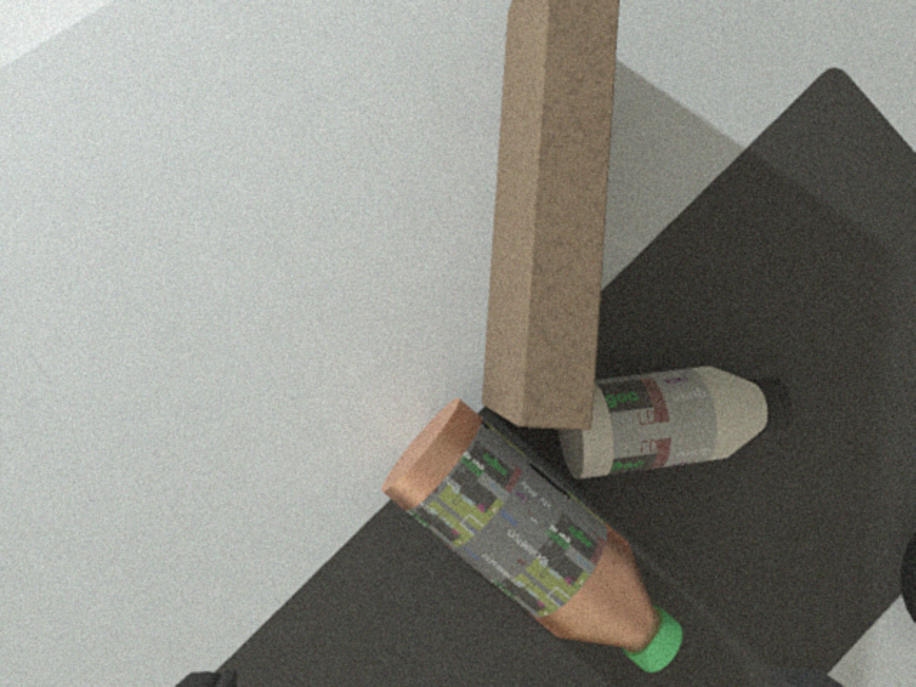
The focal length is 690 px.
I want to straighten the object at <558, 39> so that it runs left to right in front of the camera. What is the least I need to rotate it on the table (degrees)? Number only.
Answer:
86
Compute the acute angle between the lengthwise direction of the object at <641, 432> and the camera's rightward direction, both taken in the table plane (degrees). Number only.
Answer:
7
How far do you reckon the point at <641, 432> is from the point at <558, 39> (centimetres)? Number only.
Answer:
18
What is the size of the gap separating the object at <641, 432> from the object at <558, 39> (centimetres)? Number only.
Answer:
1
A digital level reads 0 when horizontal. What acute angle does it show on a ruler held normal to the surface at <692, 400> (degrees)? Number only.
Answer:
63
